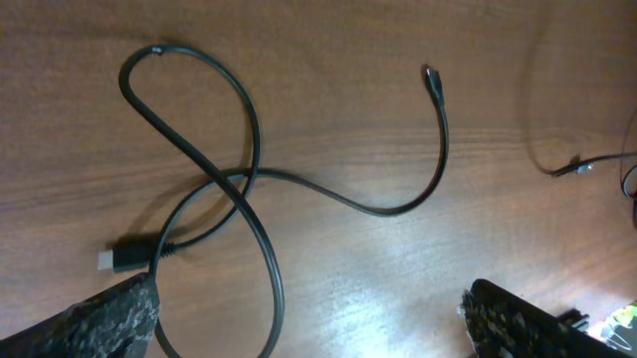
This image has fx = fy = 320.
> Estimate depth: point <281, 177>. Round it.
Approx. 30 centimetres.
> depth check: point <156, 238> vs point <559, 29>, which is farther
Point <559, 29>.
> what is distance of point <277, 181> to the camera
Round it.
Approx. 30 centimetres.
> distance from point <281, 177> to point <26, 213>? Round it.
Approx. 19 centimetres.
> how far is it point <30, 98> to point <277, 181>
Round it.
Approx. 18 centimetres.
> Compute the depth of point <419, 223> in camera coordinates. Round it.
Approx. 39 centimetres.
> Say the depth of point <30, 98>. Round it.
Approx. 21 centimetres.
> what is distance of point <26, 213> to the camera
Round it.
Approx. 22 centimetres.
